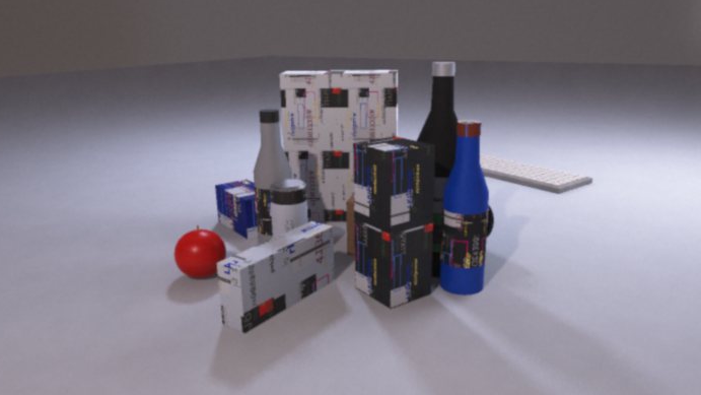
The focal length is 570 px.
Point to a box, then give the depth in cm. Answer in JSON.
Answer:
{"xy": [333, 129], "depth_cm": 101.2}

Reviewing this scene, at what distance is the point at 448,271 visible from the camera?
0.770 metres

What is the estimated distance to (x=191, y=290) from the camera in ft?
2.604

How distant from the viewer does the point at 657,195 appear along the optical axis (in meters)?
1.191

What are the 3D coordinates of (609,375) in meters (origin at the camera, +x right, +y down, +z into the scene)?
(0.269, 0.185, 0.591)

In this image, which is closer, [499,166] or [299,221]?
[299,221]

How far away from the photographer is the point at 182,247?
0.805 m

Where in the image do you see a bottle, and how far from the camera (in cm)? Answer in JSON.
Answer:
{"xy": [465, 216], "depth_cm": 73.7}

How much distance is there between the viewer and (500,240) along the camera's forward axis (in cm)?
96.2

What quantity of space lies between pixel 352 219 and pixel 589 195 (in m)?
0.590

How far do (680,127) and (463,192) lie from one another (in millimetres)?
1552

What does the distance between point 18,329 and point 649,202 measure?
3.670 ft

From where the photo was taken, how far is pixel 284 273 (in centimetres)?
72.4

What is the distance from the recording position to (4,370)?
2.014ft

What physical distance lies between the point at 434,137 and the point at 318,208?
349mm

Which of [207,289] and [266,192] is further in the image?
[266,192]

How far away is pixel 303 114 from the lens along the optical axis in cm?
100.9

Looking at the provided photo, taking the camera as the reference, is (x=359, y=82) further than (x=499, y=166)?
No

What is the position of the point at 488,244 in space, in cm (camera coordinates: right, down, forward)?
(22.9, 7.8, 94.5)
